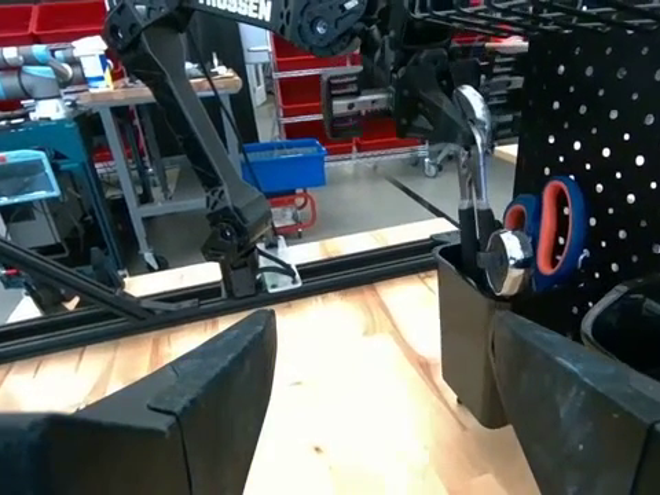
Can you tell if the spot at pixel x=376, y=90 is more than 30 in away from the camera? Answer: No
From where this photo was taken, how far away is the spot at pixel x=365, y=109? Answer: Roughly 14.2 in
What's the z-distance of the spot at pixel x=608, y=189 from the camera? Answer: Roughly 12.3 in
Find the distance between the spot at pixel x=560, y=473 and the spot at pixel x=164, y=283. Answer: Roughly 28.5 in
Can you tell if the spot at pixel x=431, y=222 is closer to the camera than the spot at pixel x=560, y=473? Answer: No
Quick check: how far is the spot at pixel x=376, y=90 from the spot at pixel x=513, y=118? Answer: Roughly 5.0 in
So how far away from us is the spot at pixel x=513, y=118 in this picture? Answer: Roughly 15.3 in
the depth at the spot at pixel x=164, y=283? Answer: Roughly 28.8 in
